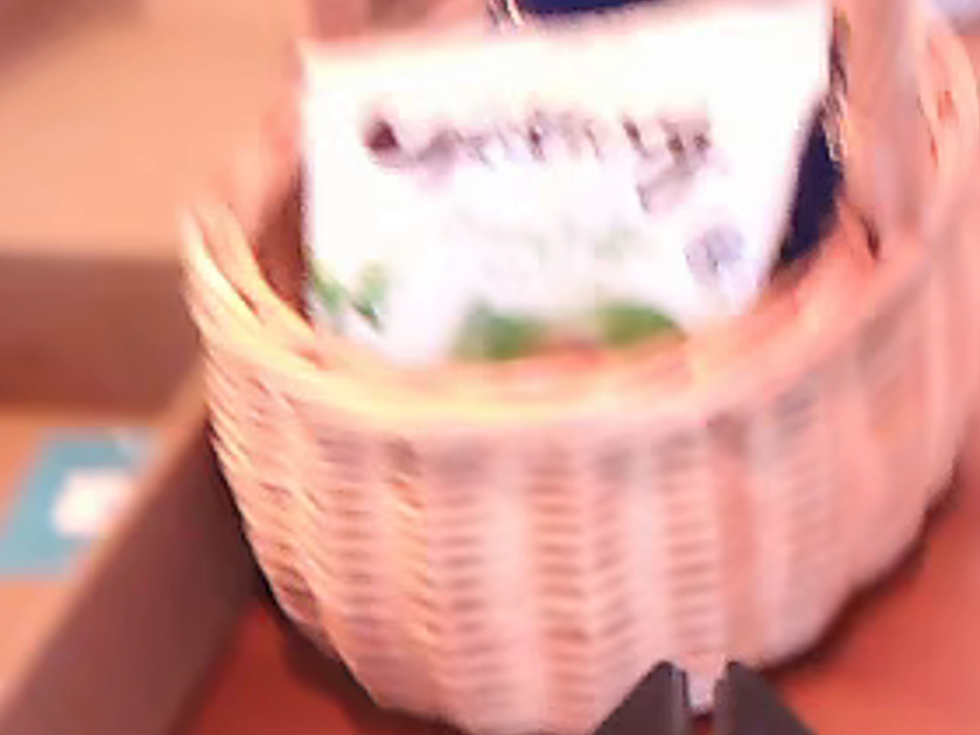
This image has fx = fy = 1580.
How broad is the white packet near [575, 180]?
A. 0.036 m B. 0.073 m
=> B
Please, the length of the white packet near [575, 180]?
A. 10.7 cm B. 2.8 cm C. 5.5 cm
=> A
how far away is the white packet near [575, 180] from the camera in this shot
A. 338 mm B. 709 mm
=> A
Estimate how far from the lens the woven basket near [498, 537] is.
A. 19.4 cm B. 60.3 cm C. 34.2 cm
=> C
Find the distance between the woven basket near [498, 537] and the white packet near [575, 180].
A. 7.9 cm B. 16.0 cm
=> A
